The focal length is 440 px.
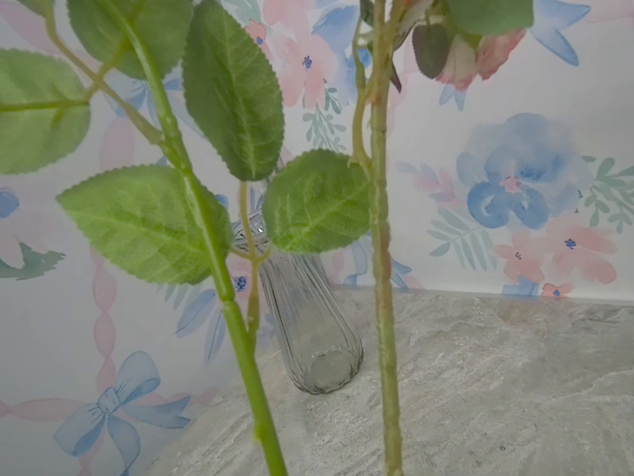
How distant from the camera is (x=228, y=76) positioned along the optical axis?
0.451 feet

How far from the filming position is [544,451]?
359 millimetres

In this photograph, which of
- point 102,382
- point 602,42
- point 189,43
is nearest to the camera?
point 189,43

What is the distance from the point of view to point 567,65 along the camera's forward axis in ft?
1.49

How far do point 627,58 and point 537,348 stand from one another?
0.29 metres

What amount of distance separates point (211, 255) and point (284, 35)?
0.59 metres

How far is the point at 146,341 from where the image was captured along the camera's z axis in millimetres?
626

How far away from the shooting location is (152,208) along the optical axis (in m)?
0.14

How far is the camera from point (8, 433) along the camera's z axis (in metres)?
0.51

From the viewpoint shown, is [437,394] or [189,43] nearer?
[189,43]

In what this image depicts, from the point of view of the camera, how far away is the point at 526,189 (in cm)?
53.1

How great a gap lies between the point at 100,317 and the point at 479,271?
515 mm

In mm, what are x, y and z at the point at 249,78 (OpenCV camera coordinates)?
(-19, -43, 138)

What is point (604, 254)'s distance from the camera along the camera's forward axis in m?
0.50

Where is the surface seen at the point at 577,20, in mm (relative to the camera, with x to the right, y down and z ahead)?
(255, -195, 434)

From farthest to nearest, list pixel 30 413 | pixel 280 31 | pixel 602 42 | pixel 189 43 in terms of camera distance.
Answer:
pixel 280 31, pixel 30 413, pixel 602 42, pixel 189 43

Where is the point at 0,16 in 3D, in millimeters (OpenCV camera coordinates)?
(-333, -217, 532)

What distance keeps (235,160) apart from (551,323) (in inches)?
19.00

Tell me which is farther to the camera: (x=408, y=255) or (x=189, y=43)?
(x=408, y=255)

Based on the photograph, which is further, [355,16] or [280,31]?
[280,31]

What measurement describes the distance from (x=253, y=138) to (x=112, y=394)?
0.56 meters

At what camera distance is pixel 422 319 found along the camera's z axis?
1.976ft

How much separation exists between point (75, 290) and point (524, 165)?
0.56m
